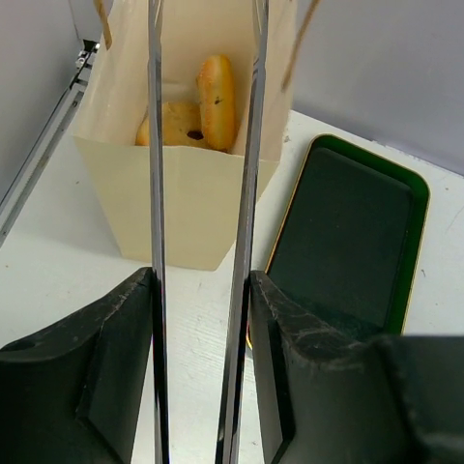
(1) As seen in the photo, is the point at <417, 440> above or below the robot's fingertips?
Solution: In the photo, the point at <417, 440> is below the robot's fingertips.
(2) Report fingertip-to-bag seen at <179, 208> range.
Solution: That's about 14.3 centimeters.
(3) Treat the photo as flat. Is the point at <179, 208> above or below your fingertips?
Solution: In the photo, the point at <179, 208> is above the fingertips.
